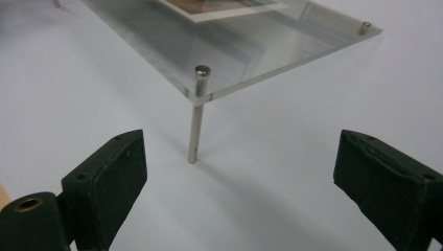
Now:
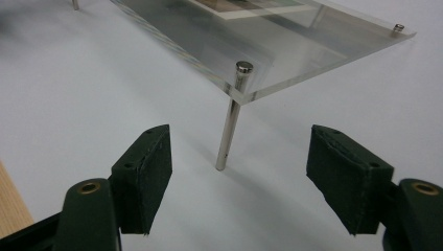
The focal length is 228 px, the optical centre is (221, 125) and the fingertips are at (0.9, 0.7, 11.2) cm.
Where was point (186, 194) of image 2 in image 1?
[160, 185]
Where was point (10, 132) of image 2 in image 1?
out of view
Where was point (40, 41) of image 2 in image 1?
[21, 38]
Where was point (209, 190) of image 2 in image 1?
[182, 182]
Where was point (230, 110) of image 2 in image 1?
[194, 110]
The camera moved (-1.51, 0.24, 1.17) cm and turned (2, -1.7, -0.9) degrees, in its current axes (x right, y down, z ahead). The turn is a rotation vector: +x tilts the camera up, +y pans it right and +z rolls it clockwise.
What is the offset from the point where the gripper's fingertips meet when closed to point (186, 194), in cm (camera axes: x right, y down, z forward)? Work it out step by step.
Same point in image 1: (160, 185)
Lens distortion: small
Without the rotation = (160, 185) rotated by (-2, 1.7, 0.9) degrees = (166, 192)
Shift in x = 166 - 186 = -20 px
Pixels from centre = 166 - 221 = -55 px
Depth = (focal length * move right - pixels from centre * move ahead) / shift = (228 * (-1.51) - (-55) * 1.17) / (-20) = (-344.28 - (-64.35)) / (-20) = -279.93 / (-20) = 14.0 cm
Right of the camera = (x - centre x) * depth / focal length = (186 - 221) * 14.0 / 228 = -2.1 cm
Down from the camera = (y - centre y) * depth / focal length = (194 - 125) * 14.0 / 228 = 4.2 cm
From the fingertips = (right, down, depth) - fingertips = (-2.1, 4.2, 14.0) - (0.9, 0.7, 11.2) = (-3.0, 3.5, 2.8) cm
Would the fingertips close on that exact spot? no
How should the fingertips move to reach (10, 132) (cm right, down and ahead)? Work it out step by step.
Same point in image 1: out of view, so can't triangulate
Depth by eye ≈ 16.5 cm
Right of the camera = (x - centre x) * depth / focal length = (10 - 221) * 16.5 / 228 = -15.3 cm
Down from the camera = (y - centre y) * depth / focal length = (132 - 125) * 16.5 / 228 = 0.5 cm
From the fingertips = (right, down, depth) - fingertips = (-15.3, 0.5, 16.5) - (0.9, 0.7, 11.2) = (-16.2, -0.2, 5.3) cm
Would the fingertips close on that exact spot? no
